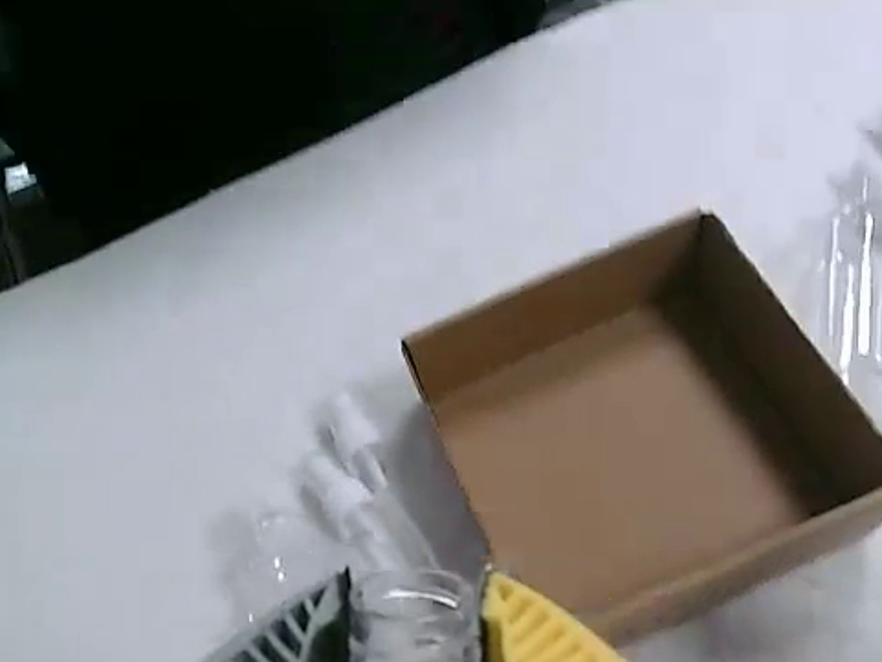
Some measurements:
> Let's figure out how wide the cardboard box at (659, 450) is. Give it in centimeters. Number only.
15.8
